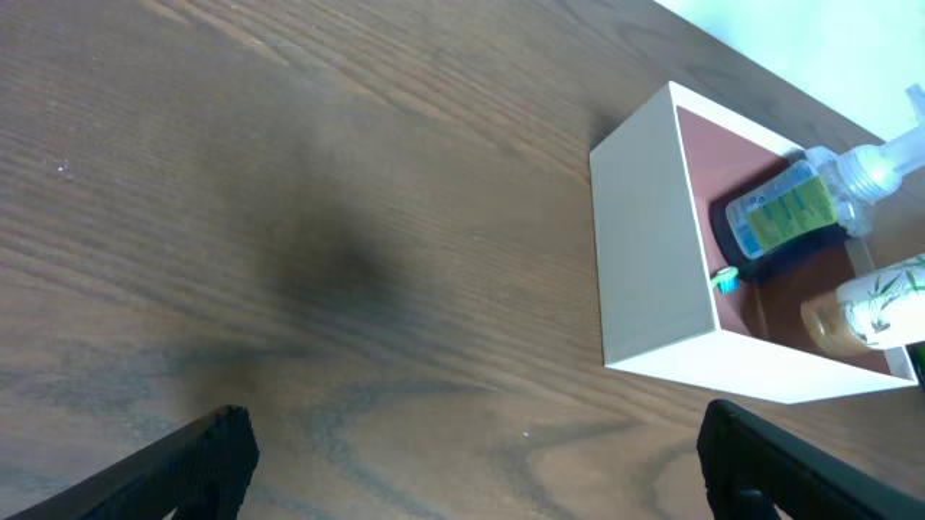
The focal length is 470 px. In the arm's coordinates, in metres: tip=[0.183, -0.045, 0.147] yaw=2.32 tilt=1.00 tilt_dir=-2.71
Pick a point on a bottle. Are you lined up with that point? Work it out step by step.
Bottle: pixel (795, 215)
Spot straight below the gripper: (316, 465)
Offset right in the picture ≈ 0.324 m
Offset up in the picture ≈ 0.186 m
Picture right, in the arm's axes = (cos(yaw), sin(yaw)) = (cos(2.32), sin(2.32)) = (-0.681, 0.732)
Picture up, in the arm's axes = (-sin(yaw), cos(yaw)) = (-0.732, -0.681)
Move = offset right · picture right + offset up · picture up = 0.324 · (-0.681, 0.732) + 0.186 · (-0.732, -0.681) = (-0.357, 0.111) m
New position = tip + move = (0.183, -0.045) + (-0.357, 0.111) = (-0.174, 0.066) m
Distance to move = √((-0.357)² + 0.111²) = 0.374 m
Lined up (within 0.02 m)? 0.374 ≥ 0.02, so no
